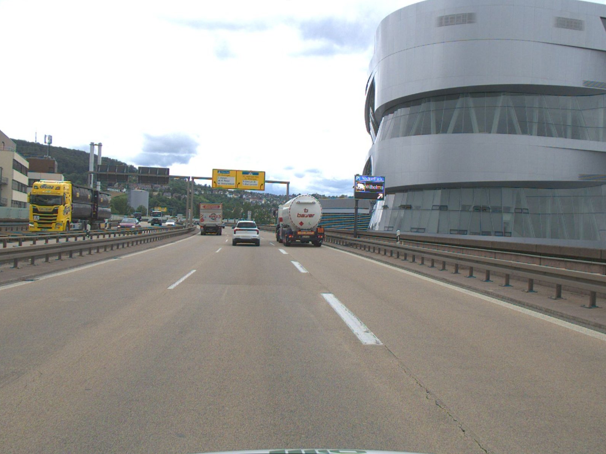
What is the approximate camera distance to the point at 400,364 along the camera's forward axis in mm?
6768

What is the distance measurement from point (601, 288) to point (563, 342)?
3.13 m

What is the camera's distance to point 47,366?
636 cm

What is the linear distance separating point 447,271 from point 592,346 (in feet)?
38.2

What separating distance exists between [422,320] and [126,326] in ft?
15.3

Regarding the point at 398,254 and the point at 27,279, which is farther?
the point at 398,254

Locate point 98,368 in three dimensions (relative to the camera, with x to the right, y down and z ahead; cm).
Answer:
(-212, 140, 629)

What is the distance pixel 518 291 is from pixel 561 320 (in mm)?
3717

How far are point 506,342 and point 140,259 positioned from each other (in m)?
18.5

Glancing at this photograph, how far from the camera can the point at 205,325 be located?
9196mm

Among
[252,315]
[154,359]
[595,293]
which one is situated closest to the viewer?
[154,359]

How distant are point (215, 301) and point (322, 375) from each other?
19.4 feet

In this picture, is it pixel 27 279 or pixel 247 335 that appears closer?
pixel 247 335

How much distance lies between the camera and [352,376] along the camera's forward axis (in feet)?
20.7

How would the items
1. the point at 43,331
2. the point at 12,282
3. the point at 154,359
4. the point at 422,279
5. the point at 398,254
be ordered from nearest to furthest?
the point at 154,359
the point at 43,331
the point at 12,282
the point at 422,279
the point at 398,254

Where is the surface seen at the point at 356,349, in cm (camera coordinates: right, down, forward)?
(66, 145, 760)

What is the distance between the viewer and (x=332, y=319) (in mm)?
9998

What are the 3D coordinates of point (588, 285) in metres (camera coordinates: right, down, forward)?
(5.18, 1.02, 11.25)

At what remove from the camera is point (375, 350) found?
25.0 feet

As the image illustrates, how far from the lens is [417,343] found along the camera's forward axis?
7979 millimetres

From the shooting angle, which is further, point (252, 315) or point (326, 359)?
point (252, 315)

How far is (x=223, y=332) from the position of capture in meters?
8.55

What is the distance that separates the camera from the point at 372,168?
42.0 meters
